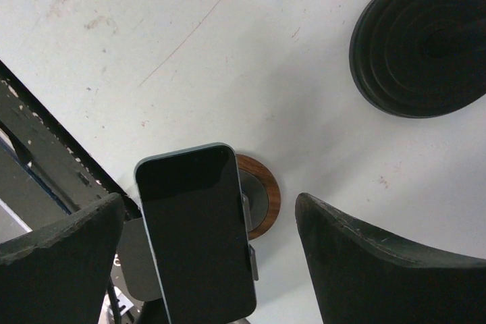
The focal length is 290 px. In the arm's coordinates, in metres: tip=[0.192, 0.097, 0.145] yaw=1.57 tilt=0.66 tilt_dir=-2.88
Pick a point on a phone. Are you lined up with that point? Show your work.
Phone: at (186, 179)
Where the gripper would land if lowered straight down: (225, 168)
Error right in the picture ~ -0.025 m
Error up in the picture ~ -0.005 m
Picture right, in the arm's axes = (cos(yaw), sin(yaw)) = (cos(1.57), sin(1.57)) = (0.001, 1.000)
Picture up, in the arm's axes = (-sin(yaw), cos(yaw)) = (-1.000, 0.001)
Move = error right * picture right + error up * picture up = -0.025 * (0.001, 1.000) + (-0.005) * (-1.000, 0.001) = (0.005, -0.025) m
Target = tip + move = (0.192, 0.097) + (0.005, -0.025) = (0.197, 0.072) m
Length of the move = sqrt(0.005**2 + (-0.025)**2) = 0.025 m
Lined up (within 0.02 m)? 0.025 >= 0.02, so no
